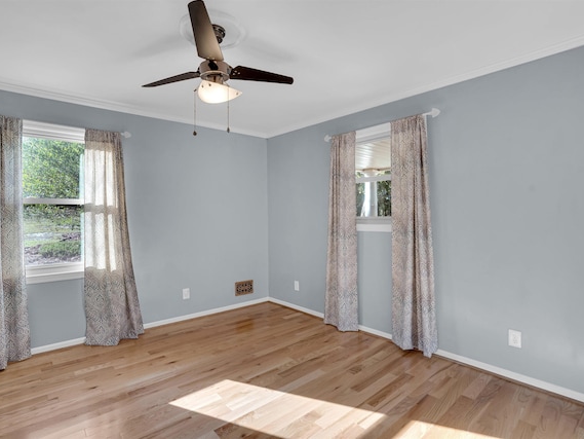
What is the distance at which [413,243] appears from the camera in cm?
310

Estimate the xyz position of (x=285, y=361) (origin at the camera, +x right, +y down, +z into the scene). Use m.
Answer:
(-0.06, 1.27, 2.95)

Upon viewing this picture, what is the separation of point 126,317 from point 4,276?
1.14m

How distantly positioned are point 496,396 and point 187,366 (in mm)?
2420

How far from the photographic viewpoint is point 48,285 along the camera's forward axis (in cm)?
311

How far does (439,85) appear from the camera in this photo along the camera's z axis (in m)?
3.02

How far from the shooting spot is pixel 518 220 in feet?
8.51

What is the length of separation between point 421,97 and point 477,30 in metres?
0.98

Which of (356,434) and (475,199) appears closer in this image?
(356,434)

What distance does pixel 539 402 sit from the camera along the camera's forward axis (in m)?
2.31

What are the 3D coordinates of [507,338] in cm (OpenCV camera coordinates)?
(172, 95, 266)

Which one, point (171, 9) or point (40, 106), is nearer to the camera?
point (171, 9)

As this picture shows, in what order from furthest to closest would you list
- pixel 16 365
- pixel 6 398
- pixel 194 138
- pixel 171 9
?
pixel 194 138
pixel 16 365
pixel 6 398
pixel 171 9

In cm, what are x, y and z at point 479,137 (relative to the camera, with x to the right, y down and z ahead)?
(157, -69, 279)

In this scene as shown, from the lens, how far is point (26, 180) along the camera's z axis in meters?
3.06

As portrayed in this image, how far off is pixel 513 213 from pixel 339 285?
1.83m

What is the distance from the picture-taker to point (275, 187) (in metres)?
4.80

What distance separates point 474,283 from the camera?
2.84 m

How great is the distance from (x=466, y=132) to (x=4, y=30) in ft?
11.4

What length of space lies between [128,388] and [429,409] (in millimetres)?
2190

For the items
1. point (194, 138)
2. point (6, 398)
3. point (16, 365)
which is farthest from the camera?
point (194, 138)

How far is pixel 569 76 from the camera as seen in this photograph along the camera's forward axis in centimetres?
238

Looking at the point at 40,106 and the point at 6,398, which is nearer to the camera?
the point at 6,398
